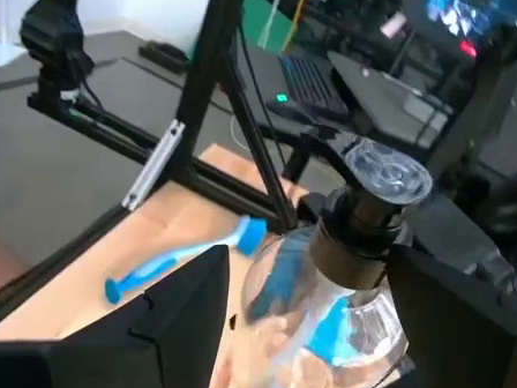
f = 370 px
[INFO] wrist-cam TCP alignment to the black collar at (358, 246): 1.3cm right and 0.2cm up.
